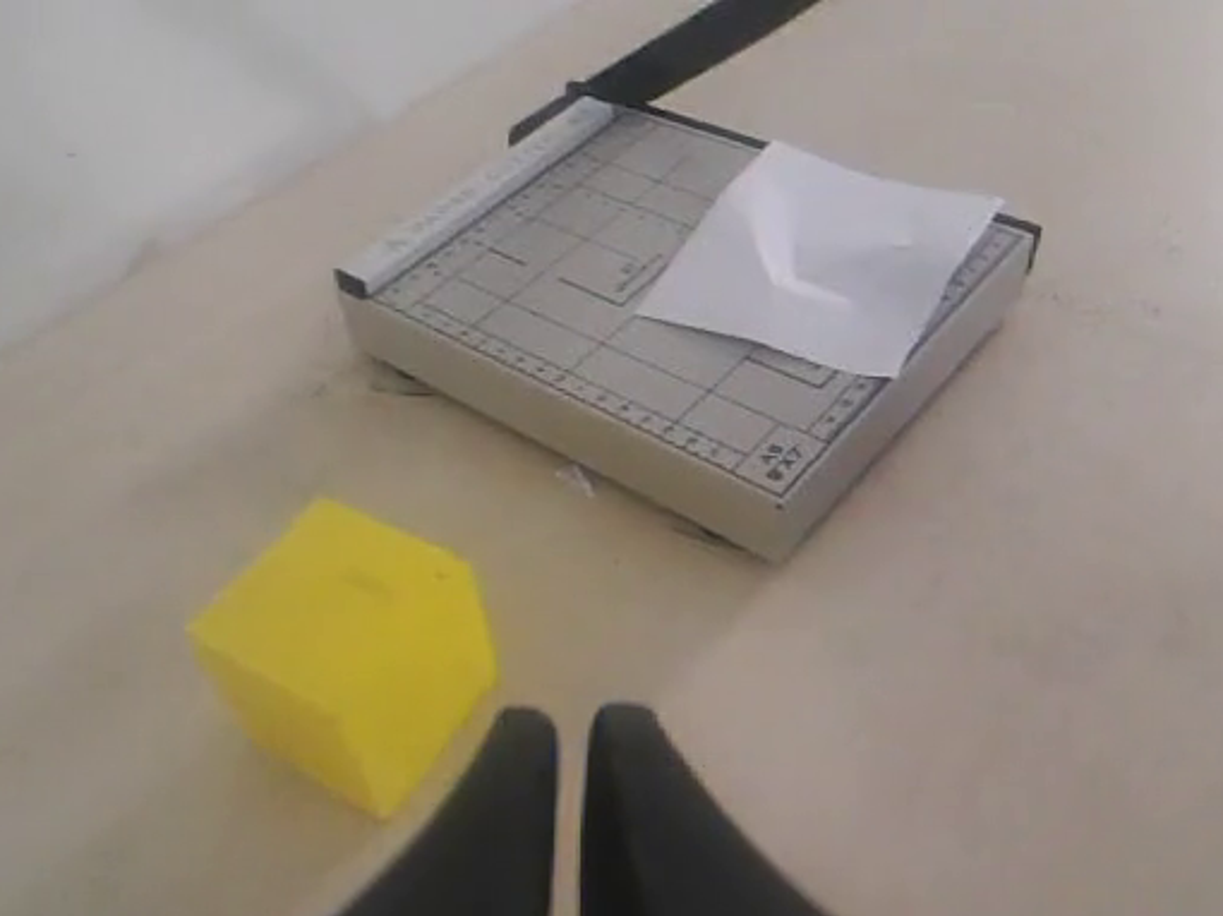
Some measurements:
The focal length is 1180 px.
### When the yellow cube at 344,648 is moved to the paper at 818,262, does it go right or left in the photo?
right

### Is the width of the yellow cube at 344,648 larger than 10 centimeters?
no

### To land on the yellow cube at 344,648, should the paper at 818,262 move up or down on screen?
down

